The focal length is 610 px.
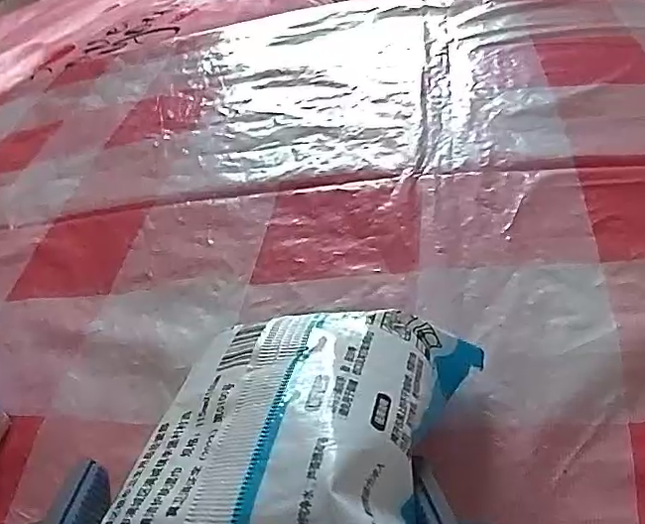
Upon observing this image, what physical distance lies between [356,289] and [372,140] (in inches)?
3.26

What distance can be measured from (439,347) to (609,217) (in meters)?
0.088

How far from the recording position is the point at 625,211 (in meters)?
0.181

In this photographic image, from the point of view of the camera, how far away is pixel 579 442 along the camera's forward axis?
13.0 centimetres

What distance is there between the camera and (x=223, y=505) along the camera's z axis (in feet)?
0.290

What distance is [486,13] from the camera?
318 millimetres

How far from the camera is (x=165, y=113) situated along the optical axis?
1.044ft

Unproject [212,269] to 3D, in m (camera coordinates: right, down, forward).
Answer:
(-0.038, 0.002, 0.208)

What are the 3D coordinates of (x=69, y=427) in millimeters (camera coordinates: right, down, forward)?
(-76, 50, 170)

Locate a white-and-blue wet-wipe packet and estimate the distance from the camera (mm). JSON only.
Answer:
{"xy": [304, 505], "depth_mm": 86}

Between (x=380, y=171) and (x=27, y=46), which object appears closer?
(x=380, y=171)

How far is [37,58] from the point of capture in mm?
961

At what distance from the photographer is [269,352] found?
0.403 ft

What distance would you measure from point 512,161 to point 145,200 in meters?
0.150

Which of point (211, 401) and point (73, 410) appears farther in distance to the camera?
point (73, 410)

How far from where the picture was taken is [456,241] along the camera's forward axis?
0.621ft

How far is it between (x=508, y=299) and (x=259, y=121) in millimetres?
158

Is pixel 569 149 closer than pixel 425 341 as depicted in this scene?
No
